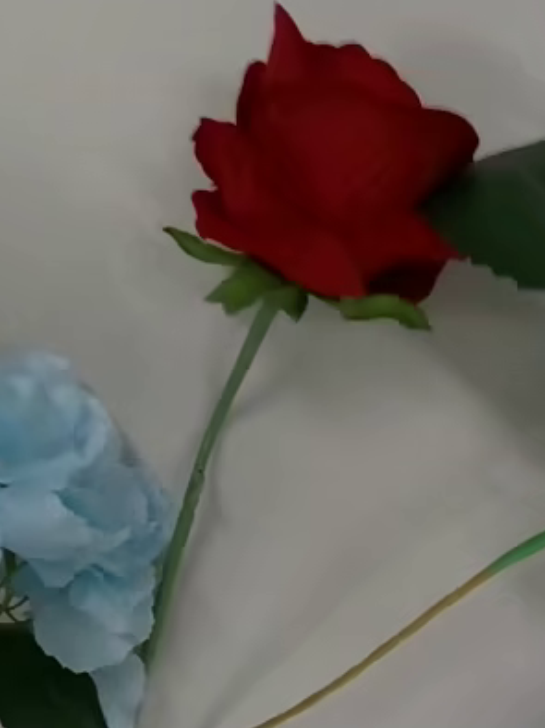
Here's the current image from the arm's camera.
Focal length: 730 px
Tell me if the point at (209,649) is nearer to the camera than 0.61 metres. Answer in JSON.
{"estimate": true}

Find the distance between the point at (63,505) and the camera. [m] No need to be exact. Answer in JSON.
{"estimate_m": 0.20}

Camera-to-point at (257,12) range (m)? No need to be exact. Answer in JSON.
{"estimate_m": 0.26}

